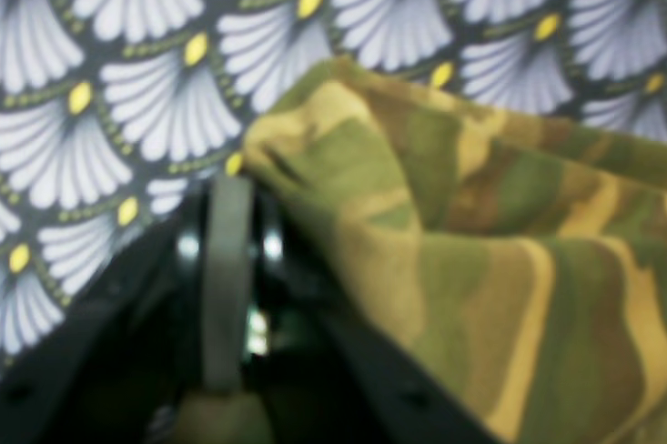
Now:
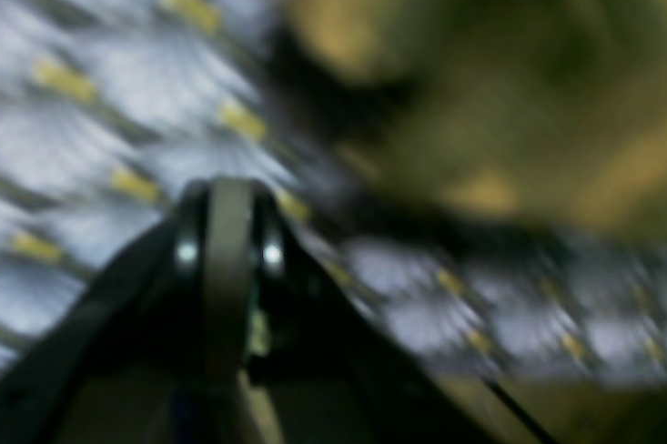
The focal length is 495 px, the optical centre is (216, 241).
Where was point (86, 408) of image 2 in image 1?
on the gripper
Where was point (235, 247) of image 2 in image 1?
moved
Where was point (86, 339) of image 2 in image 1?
on the gripper
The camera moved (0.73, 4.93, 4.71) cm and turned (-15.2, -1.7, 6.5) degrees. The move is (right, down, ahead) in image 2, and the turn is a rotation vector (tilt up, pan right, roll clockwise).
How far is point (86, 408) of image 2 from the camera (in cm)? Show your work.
Same point in image 1: it moves with the camera, so can't triangulate
Estimated depth ~ 6.7 cm
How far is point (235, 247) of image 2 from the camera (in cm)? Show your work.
Same point in image 1: it moved, so can't triangulate
Estimated depth ~ 9.6 cm
